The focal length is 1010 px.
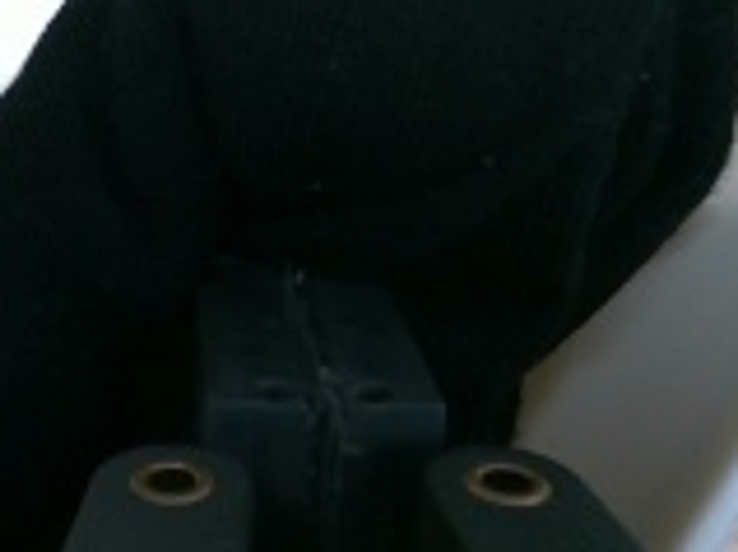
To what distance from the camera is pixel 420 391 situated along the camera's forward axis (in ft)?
0.257

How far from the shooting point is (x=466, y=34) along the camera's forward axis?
8.0 cm

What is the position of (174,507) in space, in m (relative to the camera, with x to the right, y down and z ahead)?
(-0.013, 0.015, 0.065)

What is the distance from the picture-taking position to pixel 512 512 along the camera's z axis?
69 millimetres

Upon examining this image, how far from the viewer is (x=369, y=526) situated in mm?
80

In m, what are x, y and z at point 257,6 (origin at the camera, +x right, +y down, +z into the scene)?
(-0.008, -0.020, 0.074)

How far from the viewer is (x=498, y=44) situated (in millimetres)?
81

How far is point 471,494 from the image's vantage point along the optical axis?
0.070m

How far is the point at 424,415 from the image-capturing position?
7.7cm

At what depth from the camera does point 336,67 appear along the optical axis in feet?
0.266

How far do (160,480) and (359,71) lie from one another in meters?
0.036

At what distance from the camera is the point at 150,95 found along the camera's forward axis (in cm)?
7.3

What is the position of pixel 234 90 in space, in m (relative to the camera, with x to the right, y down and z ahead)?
(-0.011, -0.015, 0.082)

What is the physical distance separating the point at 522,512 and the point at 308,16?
0.131 ft
